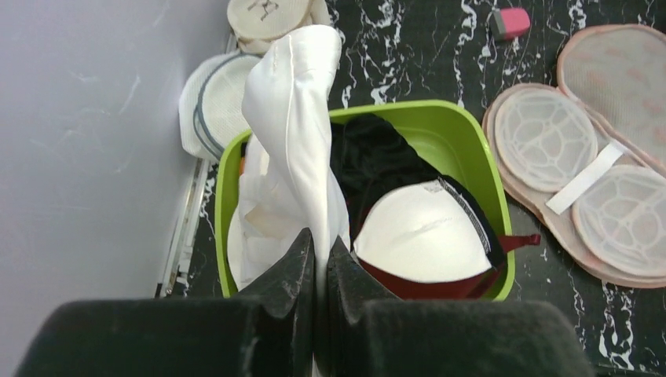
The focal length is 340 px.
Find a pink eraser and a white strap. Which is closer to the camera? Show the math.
Pink eraser: pixel (510, 20), depth: about 52.6 cm
White strap: pixel (562, 199), depth: about 45.9 cm
Compare the depths: 45.9 < 52.6
Closer to the camera: white strap
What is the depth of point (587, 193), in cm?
46.4
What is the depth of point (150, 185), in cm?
48.1
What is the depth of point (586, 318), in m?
0.437
